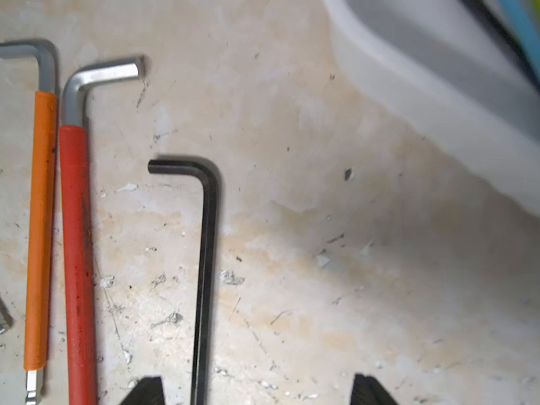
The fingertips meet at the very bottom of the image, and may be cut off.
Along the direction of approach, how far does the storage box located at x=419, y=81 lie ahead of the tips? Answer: 2.5 inches.
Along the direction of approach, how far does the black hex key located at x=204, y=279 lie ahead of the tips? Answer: 3.3 inches.
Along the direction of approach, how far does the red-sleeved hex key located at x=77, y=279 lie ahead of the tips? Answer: 3.4 inches.
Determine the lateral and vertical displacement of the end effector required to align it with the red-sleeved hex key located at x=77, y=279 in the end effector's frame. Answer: 3.7 inches left, 1.0 inches down.
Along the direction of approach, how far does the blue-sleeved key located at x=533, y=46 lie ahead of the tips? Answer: 4.2 inches.
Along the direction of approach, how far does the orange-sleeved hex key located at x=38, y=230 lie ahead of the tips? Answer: 4.1 inches.
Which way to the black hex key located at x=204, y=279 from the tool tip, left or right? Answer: Left.
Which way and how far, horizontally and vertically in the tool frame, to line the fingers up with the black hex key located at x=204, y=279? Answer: 0.8 inches left, 0.9 inches down.
